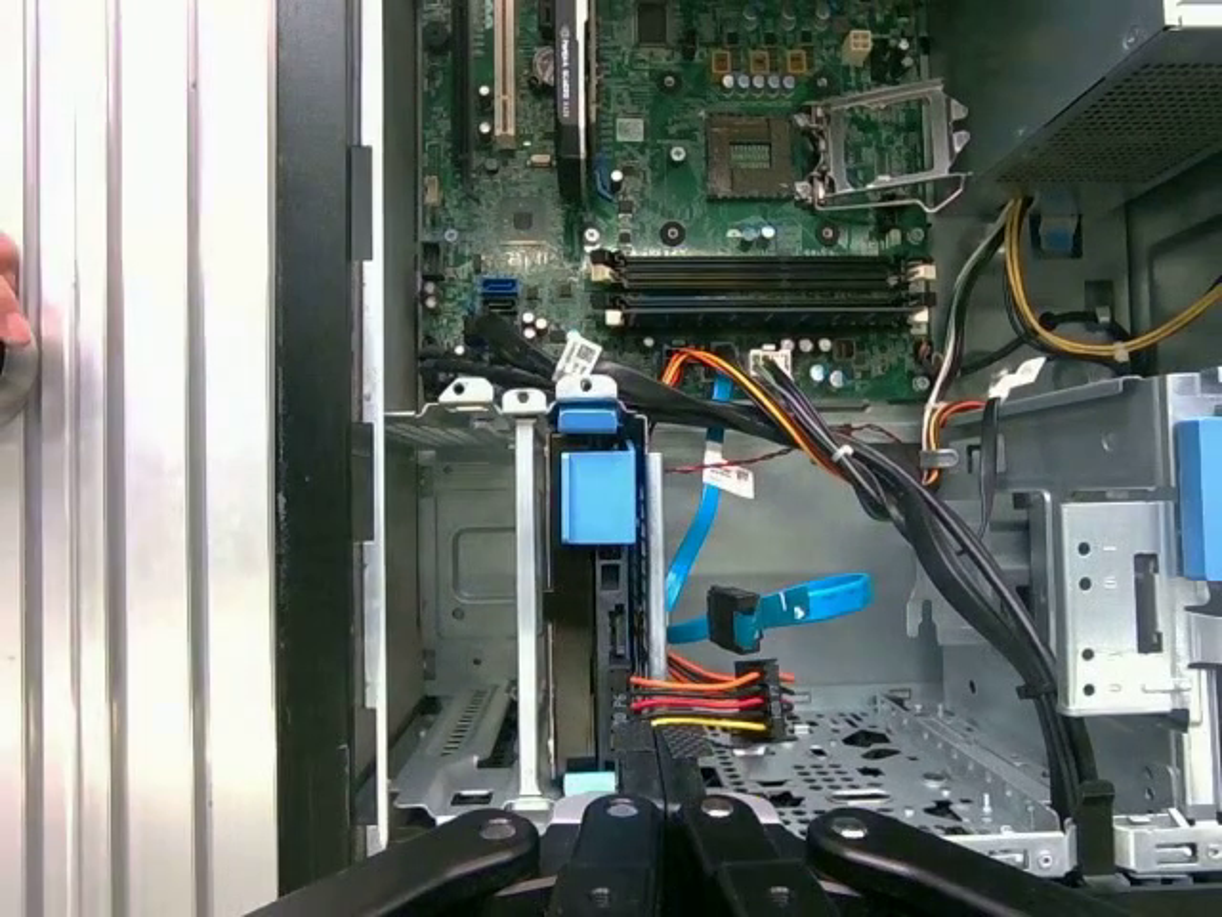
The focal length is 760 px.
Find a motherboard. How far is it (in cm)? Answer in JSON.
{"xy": [642, 163], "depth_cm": 36.3}
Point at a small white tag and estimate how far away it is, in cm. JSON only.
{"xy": [579, 358], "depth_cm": 28.6}
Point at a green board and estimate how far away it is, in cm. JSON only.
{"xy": [499, 220], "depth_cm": 35.9}
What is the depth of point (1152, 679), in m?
0.21
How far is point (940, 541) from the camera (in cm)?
26.6
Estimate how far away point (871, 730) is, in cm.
33.4
